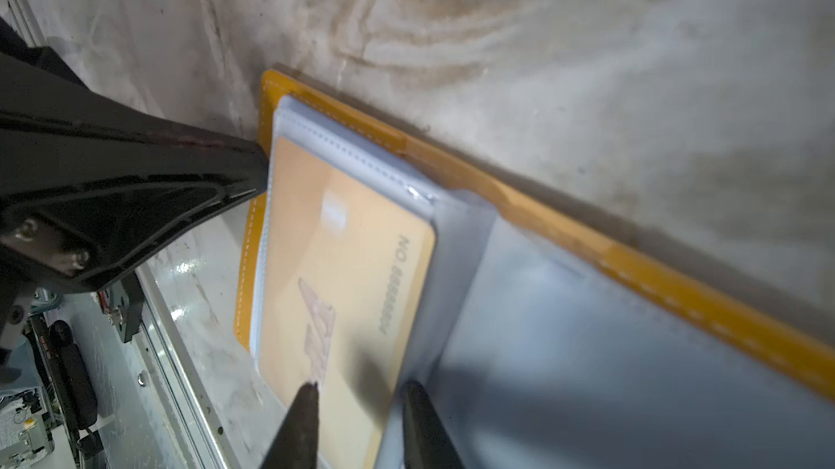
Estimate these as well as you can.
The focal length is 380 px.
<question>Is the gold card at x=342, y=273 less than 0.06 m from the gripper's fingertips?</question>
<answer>yes</answer>
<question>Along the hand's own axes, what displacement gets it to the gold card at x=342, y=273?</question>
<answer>left 0.003 m, up 0.027 m, forward 0.013 m</answer>
